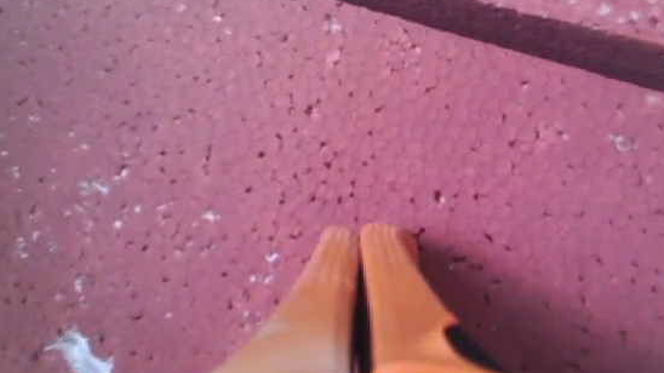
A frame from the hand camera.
The brick at <185, 115> is positioned to the gripper's left.
The brick at <185, 115> lies ahead of the gripper tips, along the gripper axis, by 1.4 inches.
Measured in the wrist cam image, the brick at <185, 115>'s vertical distance from the end effector's aim line is 0.8 inches up.
